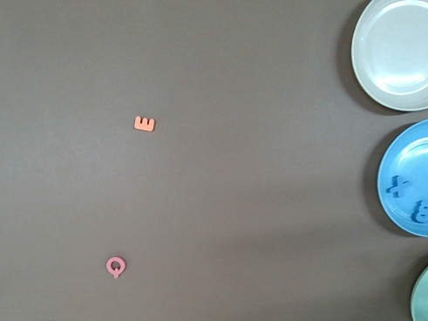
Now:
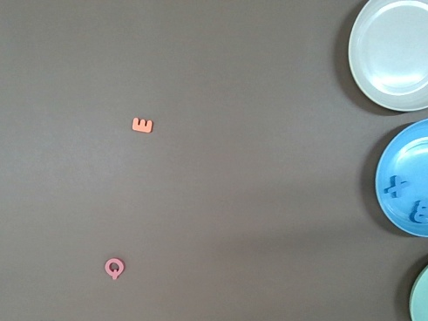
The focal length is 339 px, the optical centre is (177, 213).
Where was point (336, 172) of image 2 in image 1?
[338, 171]
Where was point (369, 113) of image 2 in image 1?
[371, 113]
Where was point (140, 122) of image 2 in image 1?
[143, 121]
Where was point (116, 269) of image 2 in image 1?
[117, 267]
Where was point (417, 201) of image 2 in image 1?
[419, 202]
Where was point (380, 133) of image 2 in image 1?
[382, 132]
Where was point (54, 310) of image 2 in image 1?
[54, 309]
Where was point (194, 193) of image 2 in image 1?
[196, 192]
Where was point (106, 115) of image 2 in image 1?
[109, 113]
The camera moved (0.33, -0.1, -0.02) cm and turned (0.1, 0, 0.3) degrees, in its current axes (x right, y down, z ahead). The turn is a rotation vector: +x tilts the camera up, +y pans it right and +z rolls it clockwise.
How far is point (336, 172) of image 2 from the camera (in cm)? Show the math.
Same point in image 1: (338, 171)
Lens distortion: small
With the camera's turn undone = (338, 171) rotated by (-0.1, 0, -0.3) degrees = (338, 171)
Shift in x = 338 - 336 = 2 px, too small to triangulate
Estimated depth ≈ 57.8 cm
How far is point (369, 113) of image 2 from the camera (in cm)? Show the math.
Same point in image 1: (371, 113)
Lens distortion: small
With the camera's turn undone = (371, 113) rotated by (-0.1, 0, -0.3) degrees = (370, 113)
Shift in x = 370 - 369 = 1 px, too small to triangulate
Estimated depth ≈ 56.4 cm
